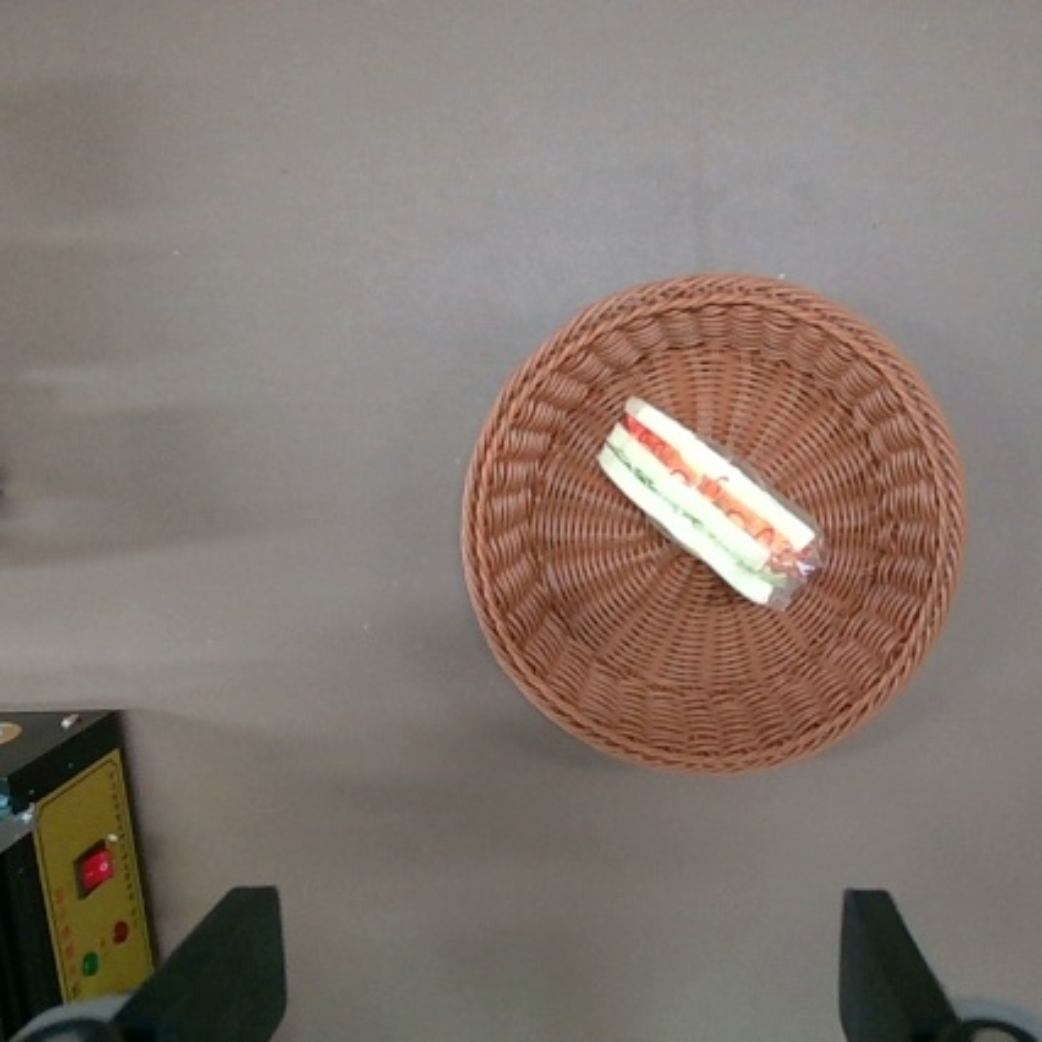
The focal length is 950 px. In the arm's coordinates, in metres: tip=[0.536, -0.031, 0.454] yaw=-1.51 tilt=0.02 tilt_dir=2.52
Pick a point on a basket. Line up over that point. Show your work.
Basket: pixel (620, 634)
Where the gripper would land: (625, 556)
Gap right in the image ≈ -0.004 m
Gap up in the image ≈ -0.051 m
Image right, in the arm's axes = (cos(yaw), sin(yaw)) = (cos(-1.51), sin(-1.51)) = (0.061, -0.998)
Image up, in the arm's axes = (-sin(yaw), cos(yaw)) = (0.998, 0.061)
Move = gap right × image right + gap up × image up = -0.004 × (0.061, -0.998) + (-0.051) × (0.998, 0.061) = (-0.051, 0.001) m
New position = tip + move = (0.536, -0.031) + (-0.051, 0.001) = (0.485, -0.030) m
Distance to move = √((-0.051)² + 0.001²) = 0.051 m
Lined up to begin with (within 0.02 m)? 0.051 ≥ 0.02, so no
